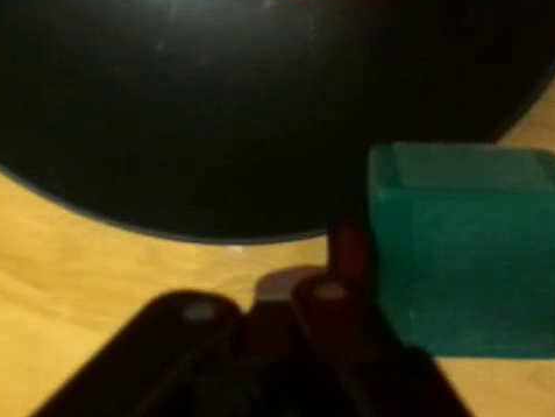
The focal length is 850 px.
Report the depth value at the spot at (348, 343). (in centimetres) Reply in plain English.
Answer: Looks like 10.7 centimetres.
At which pixel can you see the green block, and how far away, in centimetres?
Answer: (477, 267), 14.1 centimetres
At which pixel can you see a bowl, and how far away, in centimetres?
Answer: (6, 80), 22.6 centimetres
